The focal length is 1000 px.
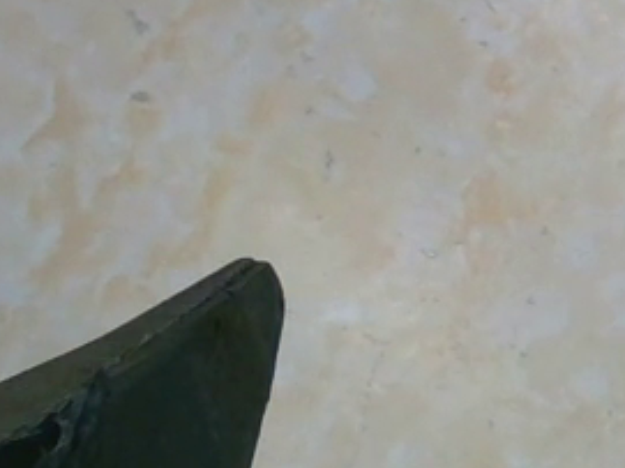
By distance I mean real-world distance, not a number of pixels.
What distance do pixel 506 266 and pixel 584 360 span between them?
0.054 meters

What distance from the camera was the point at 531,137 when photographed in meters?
0.385

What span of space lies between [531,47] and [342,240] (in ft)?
0.342

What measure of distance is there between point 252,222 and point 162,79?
0.196ft

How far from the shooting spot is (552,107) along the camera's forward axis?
15.10 inches

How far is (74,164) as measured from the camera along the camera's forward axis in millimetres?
373

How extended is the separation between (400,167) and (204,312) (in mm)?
261

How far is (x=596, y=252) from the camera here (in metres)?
0.396

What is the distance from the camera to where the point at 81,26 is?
1.195 ft

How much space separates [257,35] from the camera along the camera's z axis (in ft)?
1.212

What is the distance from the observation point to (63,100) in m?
0.368

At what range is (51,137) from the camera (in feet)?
1.215

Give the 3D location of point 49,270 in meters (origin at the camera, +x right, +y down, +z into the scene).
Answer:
(-0.087, 0.012, 0.379)

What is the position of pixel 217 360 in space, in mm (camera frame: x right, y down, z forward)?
(-11, 16, 132)

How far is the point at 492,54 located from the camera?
0.377 meters

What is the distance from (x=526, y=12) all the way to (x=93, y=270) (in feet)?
0.603

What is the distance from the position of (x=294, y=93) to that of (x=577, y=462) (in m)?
0.192

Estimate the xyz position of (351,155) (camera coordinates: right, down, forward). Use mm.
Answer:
(16, -29, 380)

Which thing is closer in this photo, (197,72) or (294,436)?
(197,72)
